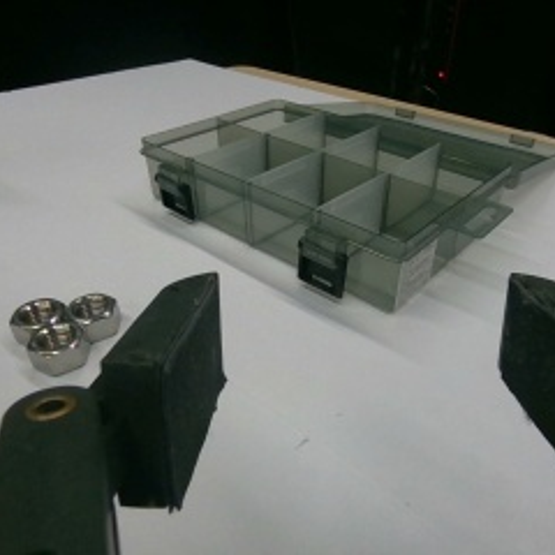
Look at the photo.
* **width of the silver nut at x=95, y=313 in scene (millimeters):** 19
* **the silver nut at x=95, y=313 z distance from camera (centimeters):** 22
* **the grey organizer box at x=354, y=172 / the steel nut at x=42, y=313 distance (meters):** 0.18
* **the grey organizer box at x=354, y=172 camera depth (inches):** 12
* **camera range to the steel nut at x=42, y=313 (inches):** 9
